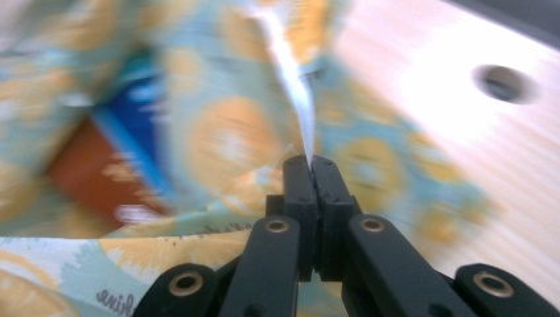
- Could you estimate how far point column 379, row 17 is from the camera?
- About 33 centimeters
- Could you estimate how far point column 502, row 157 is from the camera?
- About 23 centimeters
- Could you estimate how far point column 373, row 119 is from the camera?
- About 25 centimeters
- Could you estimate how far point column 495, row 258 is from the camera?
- About 20 centimeters
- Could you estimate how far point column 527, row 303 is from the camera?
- About 5 centimeters
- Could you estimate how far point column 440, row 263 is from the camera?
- About 19 centimeters
